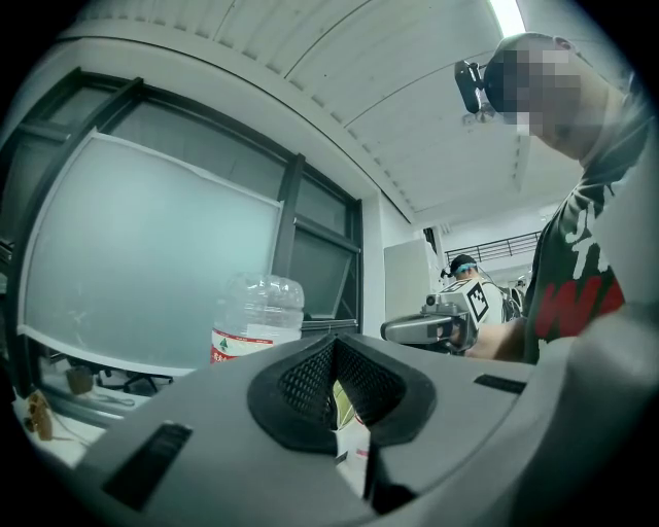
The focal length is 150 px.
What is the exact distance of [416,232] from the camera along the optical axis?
8.547 ft

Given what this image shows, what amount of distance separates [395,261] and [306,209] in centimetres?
98.8

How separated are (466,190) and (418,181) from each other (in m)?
0.807

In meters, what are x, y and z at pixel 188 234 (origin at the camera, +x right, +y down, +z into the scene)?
(-0.836, -0.169, 0.731)

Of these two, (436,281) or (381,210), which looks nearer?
(436,281)

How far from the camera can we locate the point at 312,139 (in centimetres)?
112.8

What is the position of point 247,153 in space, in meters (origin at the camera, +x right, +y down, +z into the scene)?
(-0.705, -0.938, 1.087)

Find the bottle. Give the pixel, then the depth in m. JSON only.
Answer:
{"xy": [258, 314], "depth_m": 0.359}

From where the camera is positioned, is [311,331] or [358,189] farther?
[358,189]

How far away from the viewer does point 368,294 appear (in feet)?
4.890

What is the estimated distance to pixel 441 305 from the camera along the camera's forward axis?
217 millimetres

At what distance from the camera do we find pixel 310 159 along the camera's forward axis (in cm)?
131.8

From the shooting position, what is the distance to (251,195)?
3.480 ft

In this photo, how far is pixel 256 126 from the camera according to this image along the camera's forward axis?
949mm

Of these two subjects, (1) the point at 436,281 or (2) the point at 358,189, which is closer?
(1) the point at 436,281

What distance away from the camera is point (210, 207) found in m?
0.838

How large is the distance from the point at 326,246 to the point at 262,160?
3.318 ft

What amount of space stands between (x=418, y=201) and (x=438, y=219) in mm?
427
